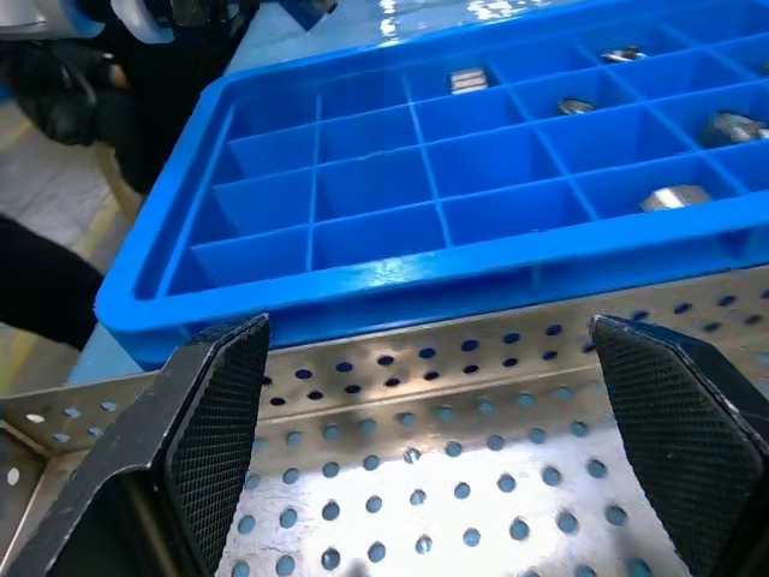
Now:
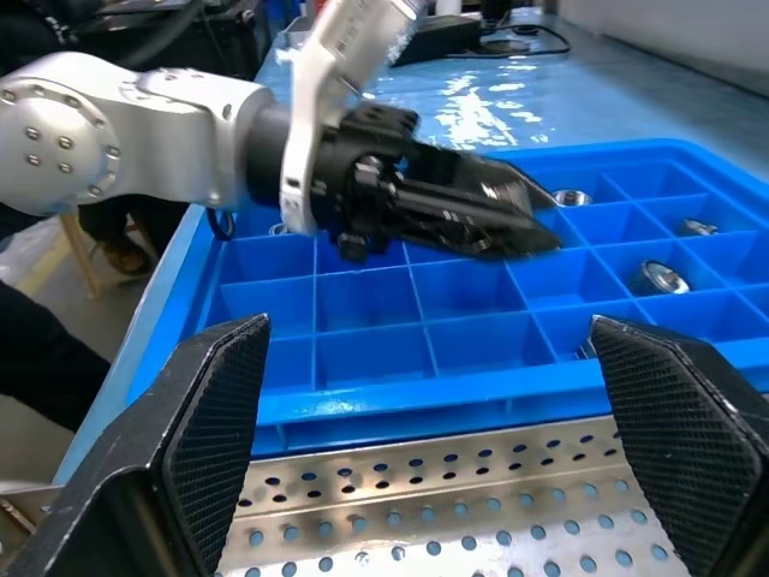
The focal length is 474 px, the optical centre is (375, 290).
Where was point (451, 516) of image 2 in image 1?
[477, 415]
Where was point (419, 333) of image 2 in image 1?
[432, 211]
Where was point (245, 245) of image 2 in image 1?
[243, 144]
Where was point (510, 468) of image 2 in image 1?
[543, 357]
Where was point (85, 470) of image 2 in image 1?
on the gripper
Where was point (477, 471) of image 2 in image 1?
[504, 362]
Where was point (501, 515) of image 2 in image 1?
[535, 410]
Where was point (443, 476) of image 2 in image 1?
[464, 370]
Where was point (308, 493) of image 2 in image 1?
[310, 394]
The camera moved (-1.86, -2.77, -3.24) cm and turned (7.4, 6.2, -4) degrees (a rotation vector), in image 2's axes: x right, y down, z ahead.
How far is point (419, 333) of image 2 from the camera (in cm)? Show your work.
Same point in image 1: (432, 211)
Lens distortion: small
Without the rotation = (432, 211) rotated by (-7.4, -6.2, 4) degrees = (383, 276)
Shift in y = 276 − 333 = -57 px
Pixels from centre = 276 − 290 = -14 px
Depth = (focal length × move down − pixels from centre × move ahead) / shift = (474 × (-2.77) − (-14) × (-3.24)) / (-57) = (-1312.98 − 45.36) / (-57) = -1358.34 / (-57) = 23.8 cm
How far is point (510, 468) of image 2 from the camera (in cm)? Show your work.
Same point in image 1: (543, 357)
Lens distortion: small
Without the rotation = (543, 357) rotated by (-7.4, -6.2, 4) degrees = (484, 428)
Shift in y = 428 − 468 = -40 px
Pixels from centre = 428 − 290 = 138 px
Depth = (focal length × move down − pixels from centre × move ahead) / shift = (474 × (-2.77) − 138 × (-3.24)) / (-40) = (-1312.98 − (-447.12)) / (-40) = -865.86 / (-40) = 21.6 cm
